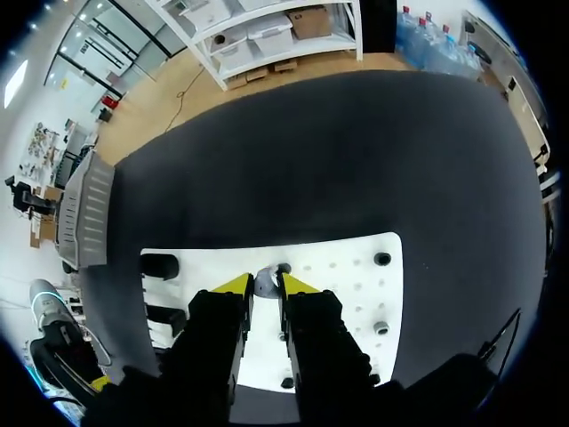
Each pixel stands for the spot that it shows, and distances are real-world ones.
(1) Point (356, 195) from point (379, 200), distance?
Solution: It comes to 2.0cm.
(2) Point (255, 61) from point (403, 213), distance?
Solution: It comes to 147.5cm.
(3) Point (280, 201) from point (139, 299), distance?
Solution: It comes to 25.8cm.
